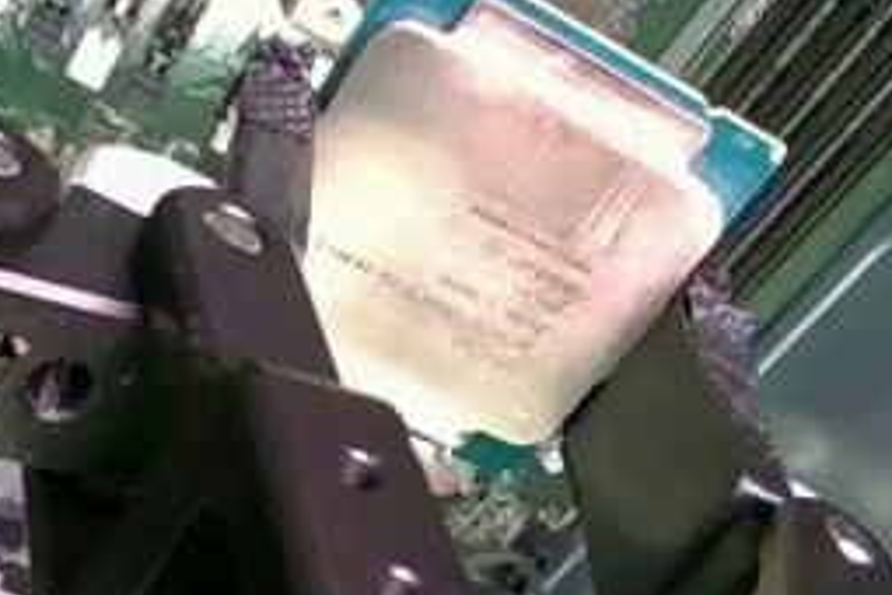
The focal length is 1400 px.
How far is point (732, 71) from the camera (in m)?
0.260
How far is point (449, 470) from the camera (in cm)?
31.3
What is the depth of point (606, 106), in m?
0.139
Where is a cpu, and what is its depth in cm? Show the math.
Position in the image: (529, 215)
Opposite edges: (319, 117), (652, 317)
Size in pixels = sqrt((652 - 319)**2 + (317 - 117)**2) = 388 px
Physical size ~ 4.2 cm
Distance from the camera = focal length * physical size / size in pixels = 1400 * 4.2 / 388 = 15.2 cm
